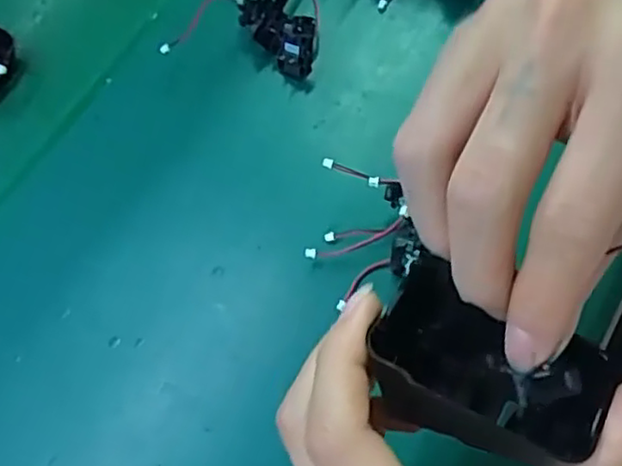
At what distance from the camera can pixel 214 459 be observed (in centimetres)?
31.2

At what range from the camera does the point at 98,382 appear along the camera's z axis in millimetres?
331

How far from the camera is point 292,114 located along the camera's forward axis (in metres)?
0.380

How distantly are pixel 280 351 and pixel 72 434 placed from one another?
0.100 metres

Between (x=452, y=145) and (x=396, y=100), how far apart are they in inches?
8.11

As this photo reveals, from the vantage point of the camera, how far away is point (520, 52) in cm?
16.2

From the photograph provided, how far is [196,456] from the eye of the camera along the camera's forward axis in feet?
1.026

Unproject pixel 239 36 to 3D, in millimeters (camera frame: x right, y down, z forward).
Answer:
(-39, -110, 390)

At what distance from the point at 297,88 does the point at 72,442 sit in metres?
0.212

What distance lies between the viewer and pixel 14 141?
1.356 feet

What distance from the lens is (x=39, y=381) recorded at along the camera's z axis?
1.096 feet

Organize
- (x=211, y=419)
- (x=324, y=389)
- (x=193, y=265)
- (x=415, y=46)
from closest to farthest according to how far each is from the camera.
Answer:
(x=324, y=389)
(x=211, y=419)
(x=193, y=265)
(x=415, y=46)

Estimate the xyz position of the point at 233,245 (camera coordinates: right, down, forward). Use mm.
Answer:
(-39, 6, 353)

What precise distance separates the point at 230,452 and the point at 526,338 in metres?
0.178

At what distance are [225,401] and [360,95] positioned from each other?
0.178 metres

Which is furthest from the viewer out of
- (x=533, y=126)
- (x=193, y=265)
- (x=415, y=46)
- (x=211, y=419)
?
(x=415, y=46)

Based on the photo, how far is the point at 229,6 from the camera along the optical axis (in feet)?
1.274

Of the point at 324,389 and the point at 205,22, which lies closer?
the point at 324,389

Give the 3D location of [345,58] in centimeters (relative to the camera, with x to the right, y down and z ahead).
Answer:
(2.0, -9.9, 38.9)

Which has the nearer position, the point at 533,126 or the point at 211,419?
the point at 533,126

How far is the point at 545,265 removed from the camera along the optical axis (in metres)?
0.166

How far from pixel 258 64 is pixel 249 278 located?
4.96 inches

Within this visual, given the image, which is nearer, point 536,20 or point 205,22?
point 536,20
